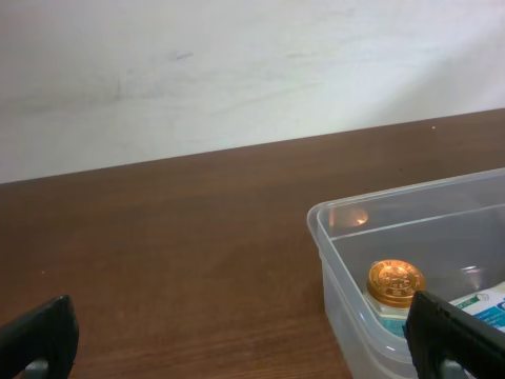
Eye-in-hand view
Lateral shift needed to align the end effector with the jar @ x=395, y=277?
Right by 0.108 m
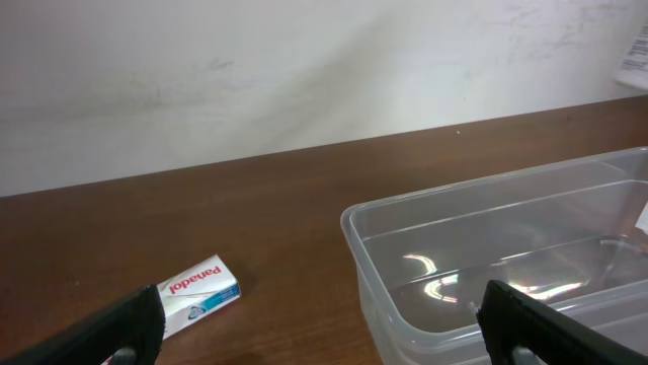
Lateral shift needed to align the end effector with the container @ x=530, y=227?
Right by 0.202 m
